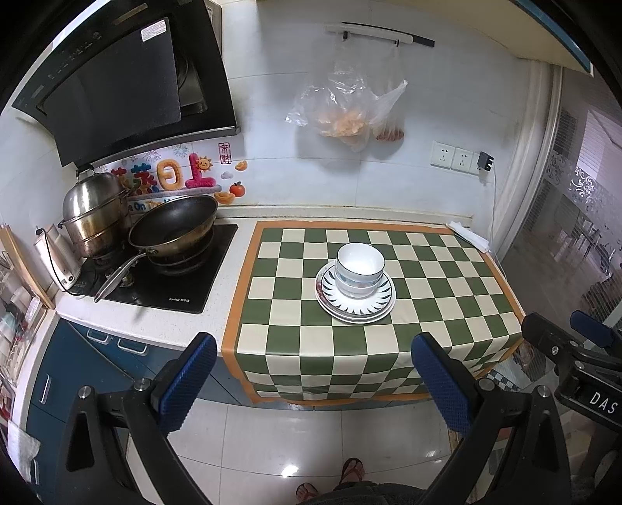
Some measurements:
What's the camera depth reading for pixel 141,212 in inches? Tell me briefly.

About 33.4 in.

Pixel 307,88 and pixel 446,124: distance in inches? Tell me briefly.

18.7 in

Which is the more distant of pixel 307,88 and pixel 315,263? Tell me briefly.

It would be pixel 315,263.

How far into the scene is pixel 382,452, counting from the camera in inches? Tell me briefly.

Somewhere near 32.9 in.

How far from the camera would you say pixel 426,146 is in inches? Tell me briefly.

Approximately 26.3 in.

